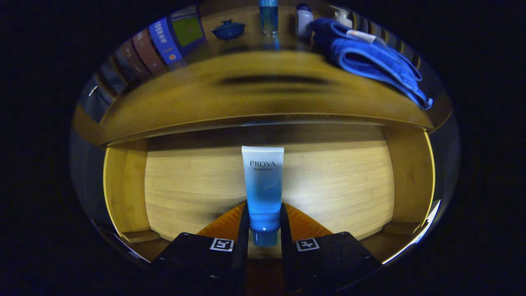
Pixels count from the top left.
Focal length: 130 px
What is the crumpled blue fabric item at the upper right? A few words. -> A folded blue towel
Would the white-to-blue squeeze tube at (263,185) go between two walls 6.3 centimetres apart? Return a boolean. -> true
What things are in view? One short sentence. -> A wooden shelf unit, a white-and-blue tube, a blue cloth, some bottles, a small dark blue dish-like object, book- or box-like items and two gripper fingers.
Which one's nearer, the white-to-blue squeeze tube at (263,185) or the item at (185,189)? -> white-to-blue squeeze tube
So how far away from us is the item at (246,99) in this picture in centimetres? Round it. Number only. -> 8
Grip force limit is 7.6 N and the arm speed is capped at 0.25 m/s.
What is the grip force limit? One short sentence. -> The grip force limit is 7.6 N.
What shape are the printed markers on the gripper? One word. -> Square
